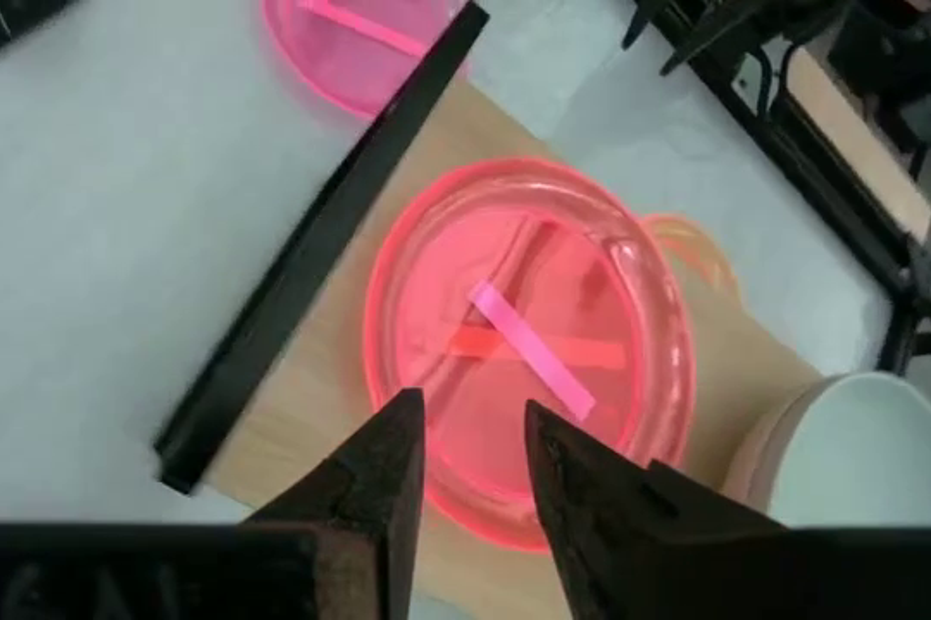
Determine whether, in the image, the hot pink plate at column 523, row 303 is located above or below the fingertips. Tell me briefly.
In the image, the hot pink plate at column 523, row 303 is above the fingertips.
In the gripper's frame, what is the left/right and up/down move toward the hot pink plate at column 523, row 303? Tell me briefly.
You'd move 3.6 centimeters to the right and 2.4 centimeters down.
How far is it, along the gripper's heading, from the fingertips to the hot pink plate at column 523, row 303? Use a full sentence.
Counting only the direction the gripper points, the hot pink plate at column 523, row 303 is ahead of the jaw tips by 12.8 centimeters.
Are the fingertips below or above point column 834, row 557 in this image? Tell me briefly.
In the image, the fingertips are above point column 834, row 557.
